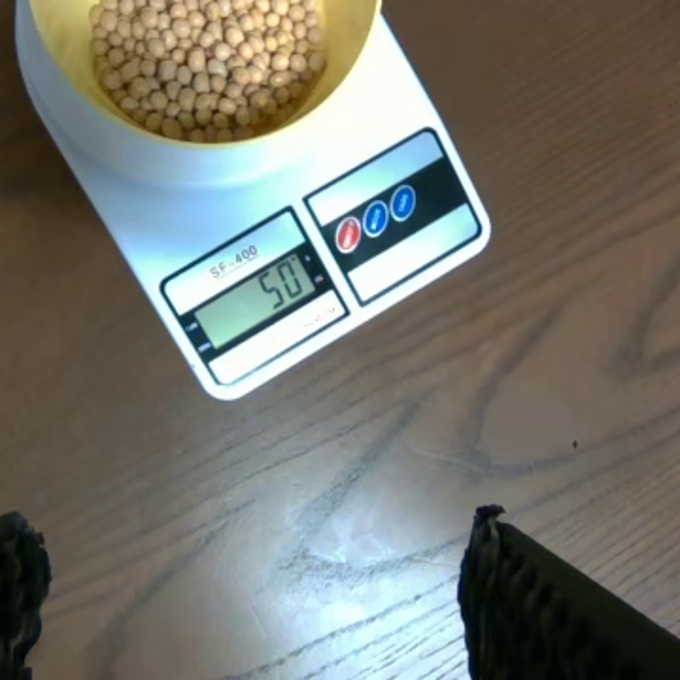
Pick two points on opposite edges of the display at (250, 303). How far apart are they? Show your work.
Physical span ≈ 5.1 cm
Edges: (205, 330), (305, 272)
Span in the image = √((305 − 205)² + (330 − 272)²) = 116 px
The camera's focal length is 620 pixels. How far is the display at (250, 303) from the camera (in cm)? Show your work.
Depth = focal length × physical span ÷ span in the image = 620 × 5.1 ÷ 116 = 27.3 cm
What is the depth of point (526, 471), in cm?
30.0
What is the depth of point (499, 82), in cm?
29.7
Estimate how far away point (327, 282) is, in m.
0.273
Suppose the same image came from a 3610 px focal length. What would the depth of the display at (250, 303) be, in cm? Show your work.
Depth = focal length × physical span ÷ span in the image = 3610 × 5.1 ÷ 116 = 158.7 cm
